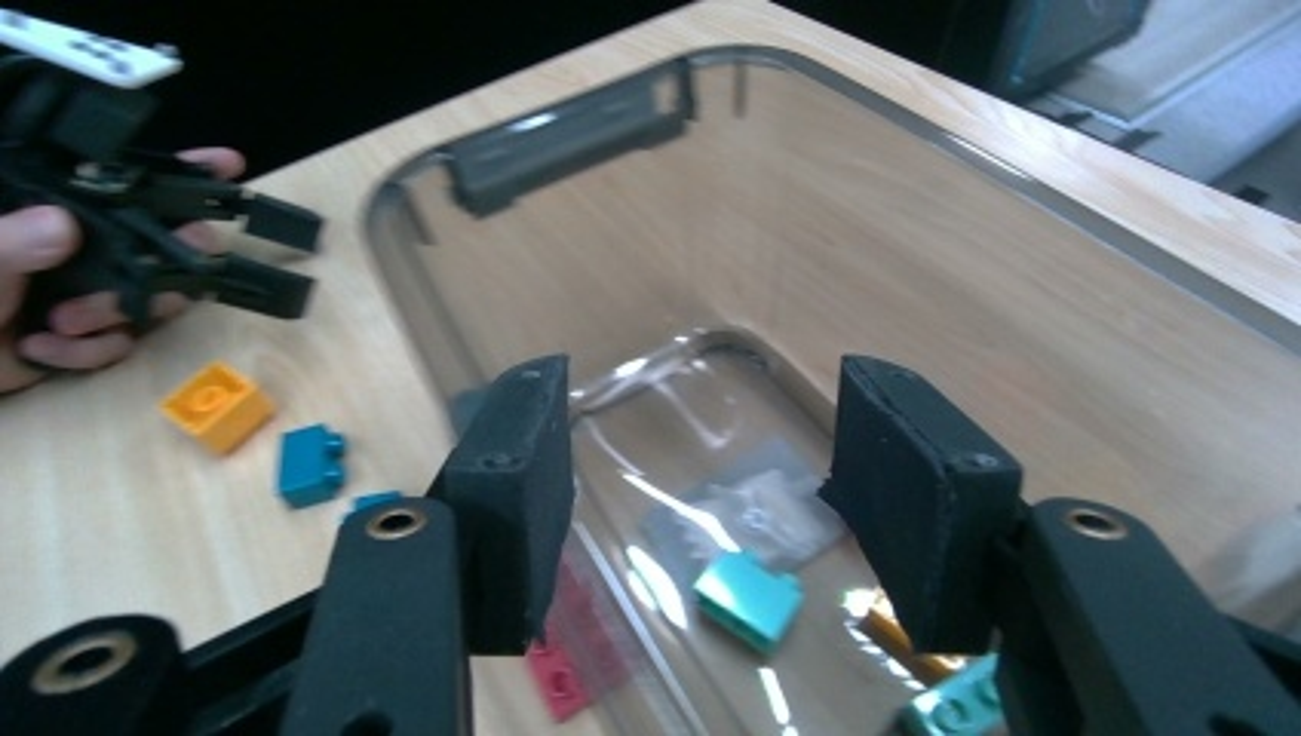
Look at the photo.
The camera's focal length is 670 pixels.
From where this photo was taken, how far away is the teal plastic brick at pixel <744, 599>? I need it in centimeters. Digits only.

22.7

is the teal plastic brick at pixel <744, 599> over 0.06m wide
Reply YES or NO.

NO

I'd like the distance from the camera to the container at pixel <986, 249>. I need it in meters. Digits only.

0.201

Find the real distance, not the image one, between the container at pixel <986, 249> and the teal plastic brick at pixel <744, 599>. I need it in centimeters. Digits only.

13.7

